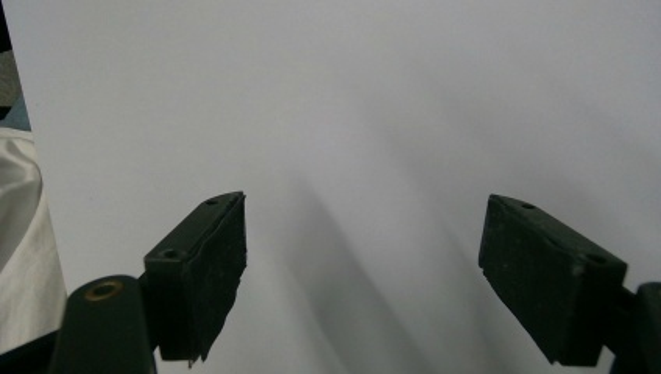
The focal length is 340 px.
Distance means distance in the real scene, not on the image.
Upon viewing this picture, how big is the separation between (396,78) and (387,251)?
0.079 m

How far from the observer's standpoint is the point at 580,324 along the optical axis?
0.065 meters

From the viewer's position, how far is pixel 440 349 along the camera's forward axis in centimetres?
11.6

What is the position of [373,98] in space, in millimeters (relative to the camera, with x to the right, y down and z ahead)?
(20, -40, 155)

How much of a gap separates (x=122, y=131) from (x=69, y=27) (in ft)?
0.350

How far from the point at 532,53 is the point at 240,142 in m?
0.136

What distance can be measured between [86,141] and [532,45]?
0.754 ft

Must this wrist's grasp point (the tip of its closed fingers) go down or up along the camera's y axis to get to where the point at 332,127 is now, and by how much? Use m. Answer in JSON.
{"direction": "up", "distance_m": 0.034}

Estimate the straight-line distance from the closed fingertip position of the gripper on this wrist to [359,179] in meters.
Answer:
0.033

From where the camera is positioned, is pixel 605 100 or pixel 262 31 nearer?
pixel 605 100

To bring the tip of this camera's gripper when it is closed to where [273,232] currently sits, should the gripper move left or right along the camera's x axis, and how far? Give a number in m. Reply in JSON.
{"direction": "left", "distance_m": 0.032}

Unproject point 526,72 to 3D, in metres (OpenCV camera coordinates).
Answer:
(0.083, -0.048, 0.142)

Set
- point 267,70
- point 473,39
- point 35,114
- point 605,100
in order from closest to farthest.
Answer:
point 605,100 < point 473,39 < point 267,70 < point 35,114

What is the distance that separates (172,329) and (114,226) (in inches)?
4.85

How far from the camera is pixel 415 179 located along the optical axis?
138 millimetres

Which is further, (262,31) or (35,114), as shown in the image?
(35,114)

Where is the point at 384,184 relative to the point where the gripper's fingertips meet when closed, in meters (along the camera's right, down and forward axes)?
(0.014, -0.007, 0.028)

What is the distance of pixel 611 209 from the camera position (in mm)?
118

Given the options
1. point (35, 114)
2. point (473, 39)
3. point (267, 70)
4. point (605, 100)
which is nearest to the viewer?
point (605, 100)

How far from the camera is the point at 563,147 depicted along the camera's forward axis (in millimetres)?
129

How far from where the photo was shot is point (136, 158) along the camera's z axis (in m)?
0.176

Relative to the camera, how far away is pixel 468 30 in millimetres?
152

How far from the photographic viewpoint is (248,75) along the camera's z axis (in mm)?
176

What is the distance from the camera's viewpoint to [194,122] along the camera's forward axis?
175mm

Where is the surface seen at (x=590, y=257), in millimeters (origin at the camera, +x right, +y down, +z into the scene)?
(49, 14, 64)

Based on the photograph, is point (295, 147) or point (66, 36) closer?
point (295, 147)

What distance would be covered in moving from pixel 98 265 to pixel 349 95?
0.143 m
